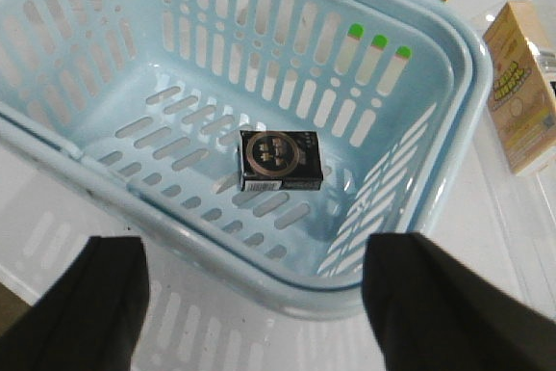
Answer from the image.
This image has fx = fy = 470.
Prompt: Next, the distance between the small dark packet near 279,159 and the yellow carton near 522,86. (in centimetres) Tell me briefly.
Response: 23.9 cm or so.

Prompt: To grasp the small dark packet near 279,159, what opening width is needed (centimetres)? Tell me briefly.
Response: That'd be about 7.4 cm.

